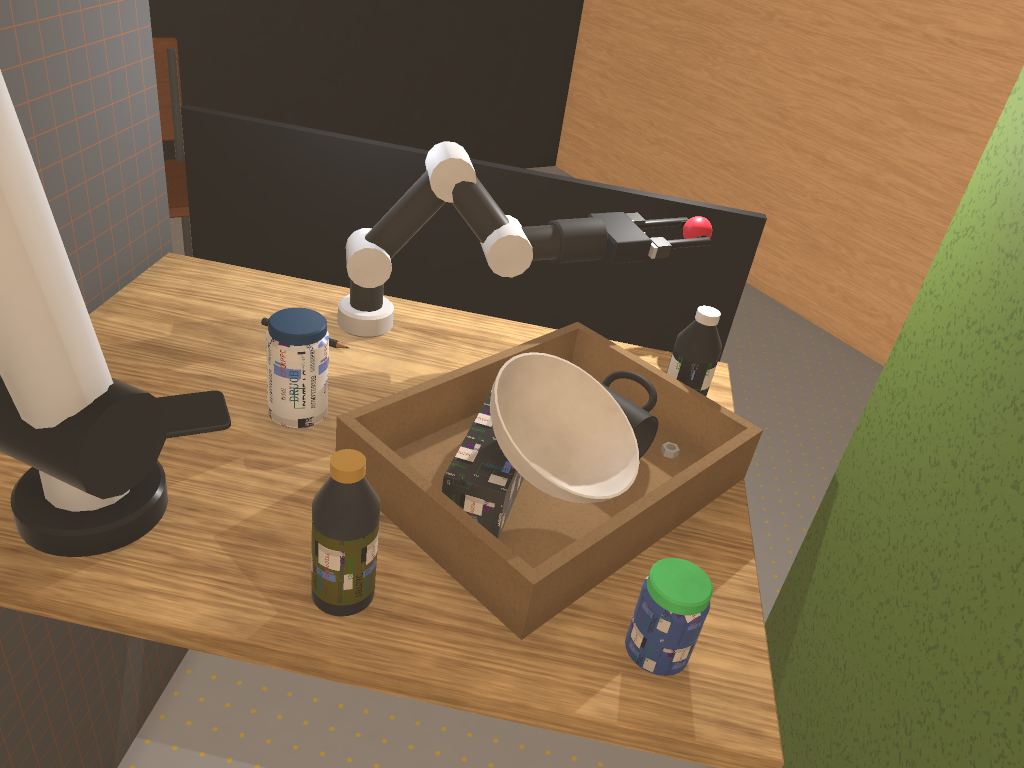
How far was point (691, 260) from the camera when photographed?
4.226 ft

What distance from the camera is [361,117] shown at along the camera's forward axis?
3.902 metres

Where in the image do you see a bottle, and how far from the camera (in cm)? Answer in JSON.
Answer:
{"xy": [345, 537], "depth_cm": 69.8}

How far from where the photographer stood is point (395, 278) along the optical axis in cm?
138.5

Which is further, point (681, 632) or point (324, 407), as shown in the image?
point (324, 407)

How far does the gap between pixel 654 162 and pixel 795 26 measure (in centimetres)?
96.1

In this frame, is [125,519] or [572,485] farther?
[572,485]

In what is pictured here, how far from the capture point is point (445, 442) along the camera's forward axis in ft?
3.233

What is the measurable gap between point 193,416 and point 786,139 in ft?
9.990

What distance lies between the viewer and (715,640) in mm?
791

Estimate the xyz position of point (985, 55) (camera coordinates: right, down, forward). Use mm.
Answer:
(1558, -1081, 2677)

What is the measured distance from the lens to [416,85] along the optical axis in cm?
396.9

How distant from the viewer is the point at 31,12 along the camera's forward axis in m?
0.894

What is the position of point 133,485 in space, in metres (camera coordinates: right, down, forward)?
(-0.360, 0.097, 0.774)

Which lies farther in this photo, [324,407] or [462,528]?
[324,407]

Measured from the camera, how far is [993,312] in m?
0.942

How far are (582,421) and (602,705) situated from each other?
0.325 metres

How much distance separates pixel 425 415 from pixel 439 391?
33mm
